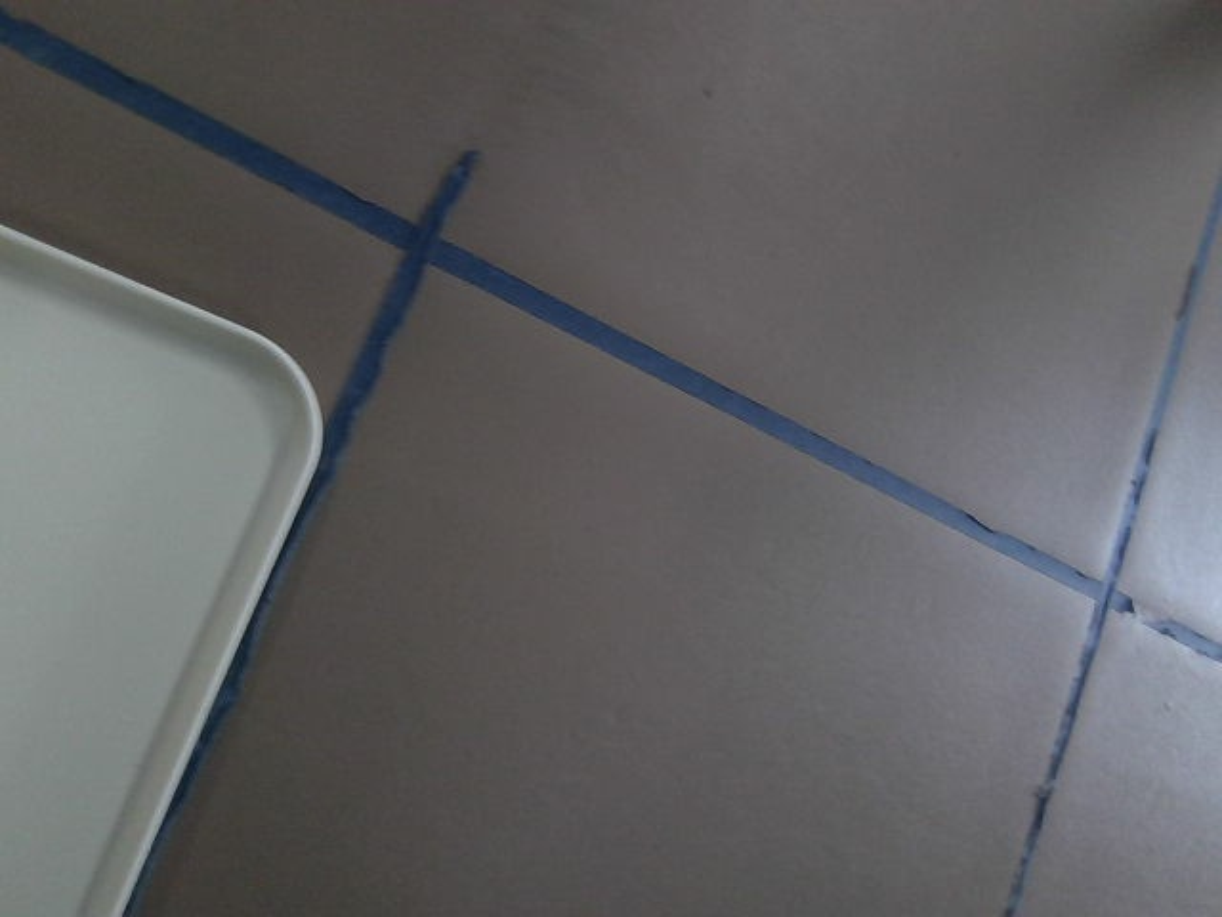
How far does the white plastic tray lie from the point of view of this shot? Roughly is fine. approx. 0.28 metres
